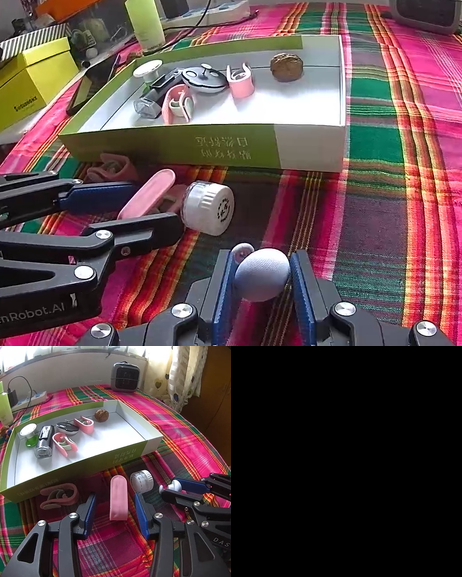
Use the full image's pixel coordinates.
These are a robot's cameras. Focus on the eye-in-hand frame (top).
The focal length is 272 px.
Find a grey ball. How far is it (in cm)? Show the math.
Location: (262, 274)
Endpoints: (239, 265), (285, 285)
Size in pixels = √((285 - 239)² + (285 - 265)²) = 50 px
True size ≈ 2.1 cm
Distance from the camera = focal length × true size / size in pixels = 272 × 2.1 / 50 = 11.4 cm
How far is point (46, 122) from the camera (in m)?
0.33
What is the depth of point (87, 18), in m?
0.46
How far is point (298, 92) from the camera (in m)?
0.22
